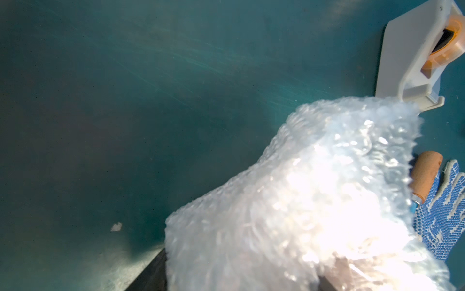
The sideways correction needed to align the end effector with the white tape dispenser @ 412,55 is 19.6 cm right.
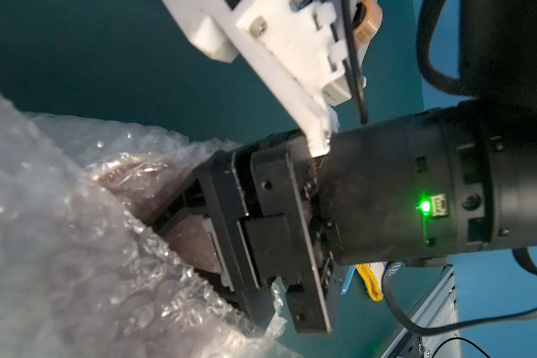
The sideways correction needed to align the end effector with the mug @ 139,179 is 6.4 cm left.
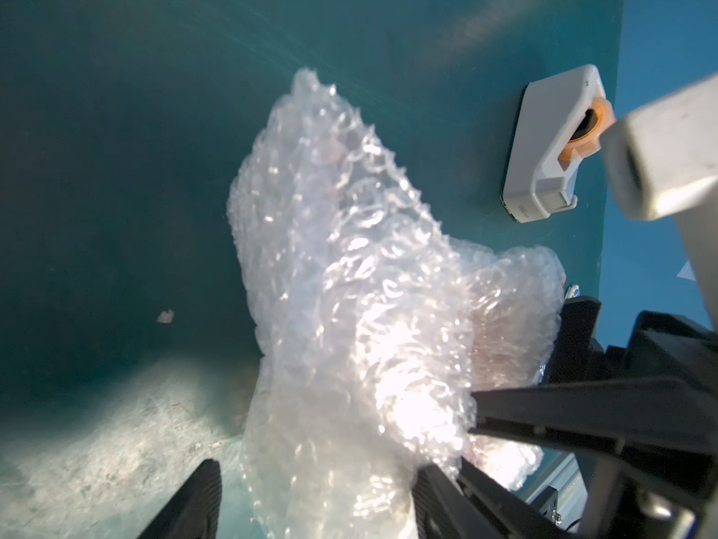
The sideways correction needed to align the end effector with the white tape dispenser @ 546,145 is 18.9 cm right.
